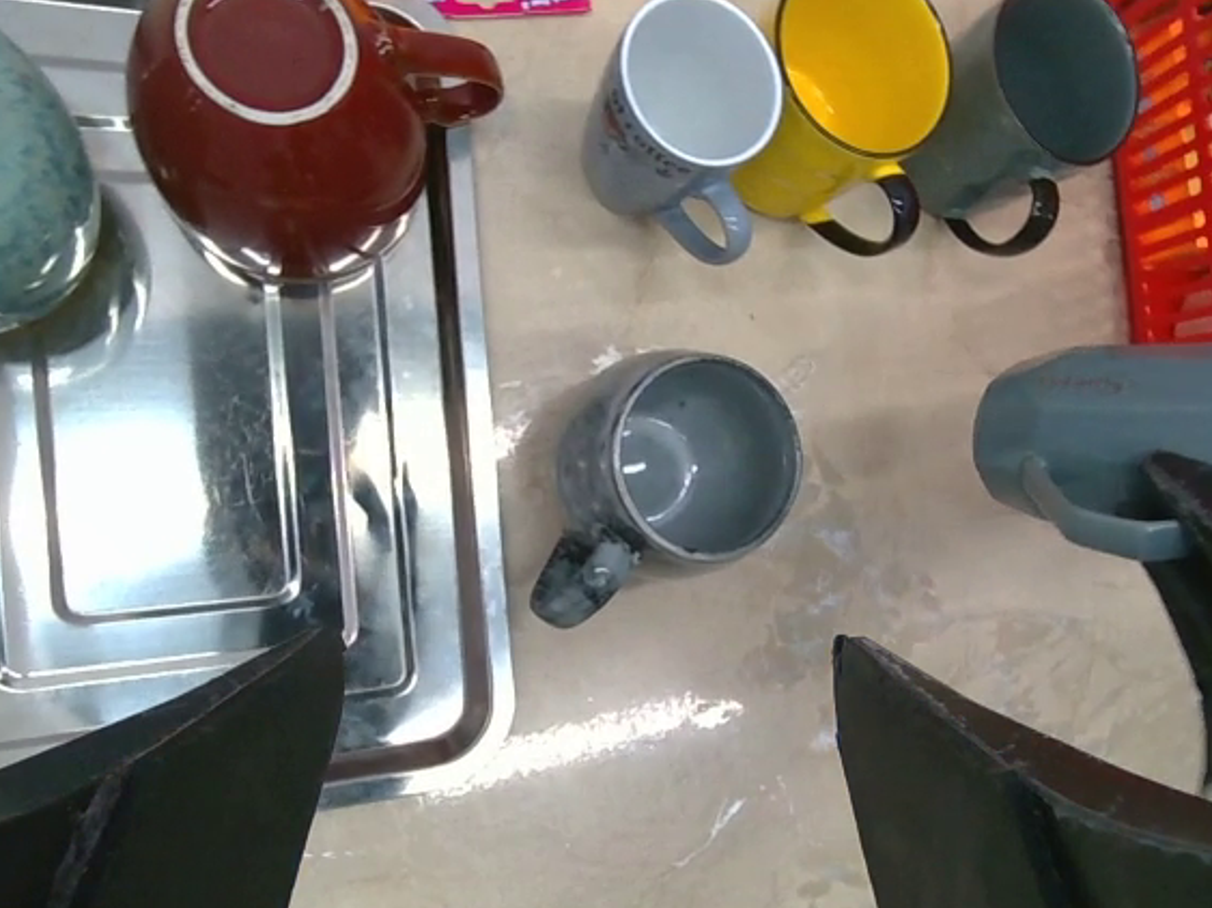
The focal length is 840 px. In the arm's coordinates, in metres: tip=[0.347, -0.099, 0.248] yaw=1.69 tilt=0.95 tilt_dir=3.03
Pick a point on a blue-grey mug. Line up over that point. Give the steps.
Blue-grey mug: pixel (687, 102)
Going straight down, the gripper lands at: (443, 603)
Offset right in the picture ≈ 0.085 m
Offset up in the picture ≈ 0.201 m
Picture right, in the arm's axes = (cos(yaw), sin(yaw)) = (cos(1.69), sin(1.69)) = (-0.119, 0.993)
Picture up, in the arm's axes = (-sin(yaw), cos(yaw)) = (-0.993, -0.119)
Move = offset right · picture right + offset up · picture up = 0.085 · (-0.119, 0.993) + 0.201 · (-0.993, -0.119) = (-0.210, 0.060) m
Goal = tip + move = (0.347, -0.099) + (-0.210, 0.060) = (0.137, -0.039) m
Distance to move = √((-0.210)² + 0.060²) = 0.218 m
Already lined up (within 0.02 m)? 0.218 ≥ 0.02, so no
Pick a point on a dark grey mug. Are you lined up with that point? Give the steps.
Dark grey mug: pixel (677, 461)
Going straight down, the gripper lands at: (443, 603)
Offset right in the picture ≈ 0.109 m
Offset up in the picture ≈ 0.067 m
Picture right, in the arm's axes = (cos(yaw), sin(yaw)) = (cos(1.69), sin(1.69)) = (-0.119, 0.993)
Picture up, in the arm's axes = (-sin(yaw), cos(yaw)) = (-0.993, -0.119)
Move = offset right · picture right + offset up · picture up = 0.109 · (-0.119, 0.993) + 0.067 · (-0.993, -0.119) = (-0.080, 0.100) m
Goal = tip + move = (0.347, -0.099) + (-0.080, 0.100) = (0.267, 0.001) m
Distance to move = √((-0.080)² + 0.100²) = 0.128 m
Lined up (within 0.02 m)? 0.128 ≥ 0.02, so no
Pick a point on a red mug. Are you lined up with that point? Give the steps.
Red mug: pixel (285, 106)
Going straight down, the gripper lands at: (443, 603)
Offset right in the picture ≈ -0.064 m
Offset up in the picture ≈ 0.167 m
Picture right, in the arm's axes = (cos(yaw), sin(yaw)) = (cos(1.69), sin(1.69)) = (-0.119, 0.993)
Picture up, in the arm's axes = (-sin(yaw), cos(yaw)) = (-0.993, -0.119)
Move = offset right · picture right + offset up · picture up = -0.064 · (-0.119, 0.993) + 0.167 · (-0.993, -0.119) = (-0.158, -0.083) m
Goal = tip + move = (0.347, -0.099) + (-0.158, -0.083) = (0.189, -0.182) m
Distance to move = √((-0.158)² + (-0.083)²) = 0.178 m
Lined up (within 0.02 m)? 0.178 ≥ 0.02, so no
